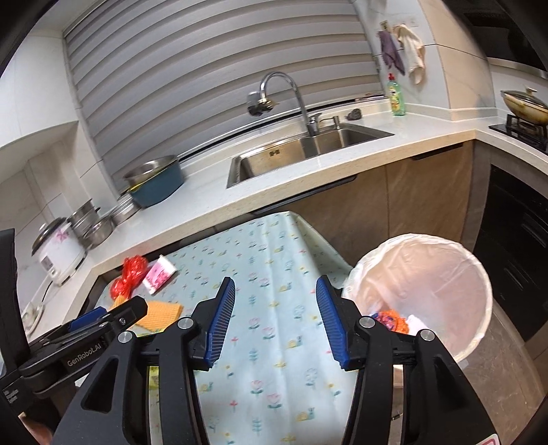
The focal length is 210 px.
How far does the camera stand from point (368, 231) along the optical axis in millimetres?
642

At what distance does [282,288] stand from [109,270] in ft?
2.031

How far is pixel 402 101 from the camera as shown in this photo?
754mm

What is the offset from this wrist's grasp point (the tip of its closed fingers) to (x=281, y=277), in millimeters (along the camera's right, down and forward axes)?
(9, 42, 218)

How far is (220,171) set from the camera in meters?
0.826

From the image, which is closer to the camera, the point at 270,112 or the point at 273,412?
the point at 273,412

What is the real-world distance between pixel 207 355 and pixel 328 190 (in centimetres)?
52.8

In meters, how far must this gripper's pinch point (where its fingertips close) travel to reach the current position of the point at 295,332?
0.162

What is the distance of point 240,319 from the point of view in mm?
301

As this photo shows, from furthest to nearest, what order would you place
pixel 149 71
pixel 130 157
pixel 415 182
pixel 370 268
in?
pixel 130 157 > pixel 149 71 > pixel 415 182 > pixel 370 268

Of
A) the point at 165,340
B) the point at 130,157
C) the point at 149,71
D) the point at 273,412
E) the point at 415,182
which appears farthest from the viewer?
the point at 130,157

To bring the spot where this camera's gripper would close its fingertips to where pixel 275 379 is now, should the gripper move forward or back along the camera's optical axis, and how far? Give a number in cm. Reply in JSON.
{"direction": "forward", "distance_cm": 7.9}

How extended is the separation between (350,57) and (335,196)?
92.3cm

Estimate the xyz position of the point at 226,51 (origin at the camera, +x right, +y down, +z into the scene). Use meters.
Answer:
(-0.238, -0.867, 0.735)

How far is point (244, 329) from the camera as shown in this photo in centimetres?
28.5

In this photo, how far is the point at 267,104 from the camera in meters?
0.643

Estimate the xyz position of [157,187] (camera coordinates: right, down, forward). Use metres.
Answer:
(-0.481, -0.177, 0.761)

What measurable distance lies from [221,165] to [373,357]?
96.9 cm

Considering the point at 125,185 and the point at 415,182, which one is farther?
the point at 125,185

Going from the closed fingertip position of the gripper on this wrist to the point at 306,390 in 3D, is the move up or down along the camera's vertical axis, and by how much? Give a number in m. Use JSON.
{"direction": "down", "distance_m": 0.141}

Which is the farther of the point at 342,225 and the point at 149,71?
the point at 149,71

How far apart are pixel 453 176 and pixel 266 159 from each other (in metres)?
0.820

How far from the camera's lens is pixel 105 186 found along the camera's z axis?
0.929 metres

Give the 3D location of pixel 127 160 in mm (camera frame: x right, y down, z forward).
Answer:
(-826, -390, 933)

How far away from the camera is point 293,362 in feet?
0.724

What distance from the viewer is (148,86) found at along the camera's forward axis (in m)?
0.746

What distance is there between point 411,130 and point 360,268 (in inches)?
23.74
